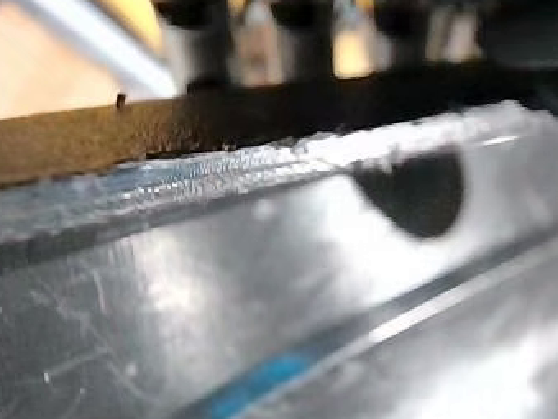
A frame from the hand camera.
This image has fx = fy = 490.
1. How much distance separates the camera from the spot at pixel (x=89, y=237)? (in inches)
Estimated at 3.0 inches.
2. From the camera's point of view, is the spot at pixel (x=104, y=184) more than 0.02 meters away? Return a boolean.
true
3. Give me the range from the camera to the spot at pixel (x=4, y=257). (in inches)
The depth is 2.9 inches.
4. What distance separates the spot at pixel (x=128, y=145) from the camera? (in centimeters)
That's 5.2 centimeters.
